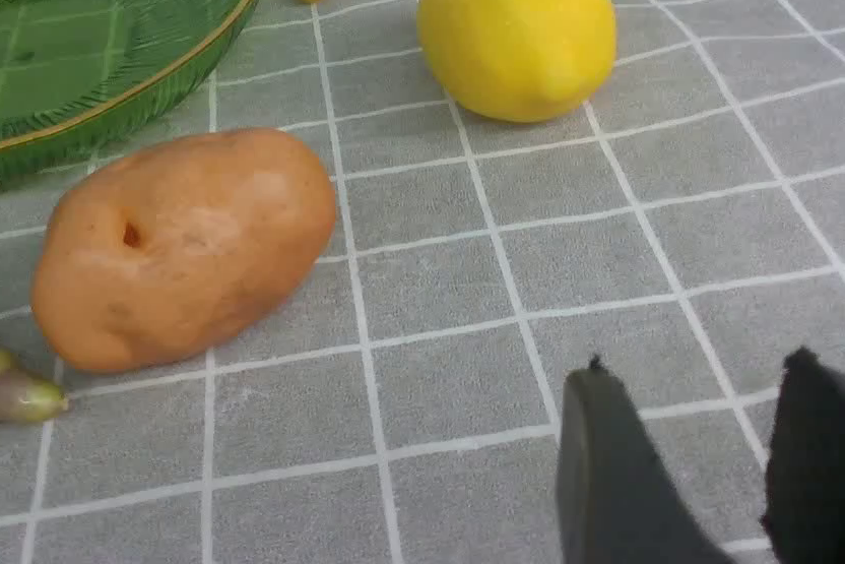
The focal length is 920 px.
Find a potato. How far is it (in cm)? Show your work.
Location: (190, 232)
Edges: (34, 316), (327, 176)
Size in the image = sqrt((327 - 34)^2 + (316 - 176)^2) = 325 px
Actual size: about 9.1 cm
Depth = focal length * actual size / size in the image = 920 * 9.1 / 325 = 25.8 cm
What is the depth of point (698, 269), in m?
0.281
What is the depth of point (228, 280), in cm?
25.3
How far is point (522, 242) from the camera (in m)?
0.300
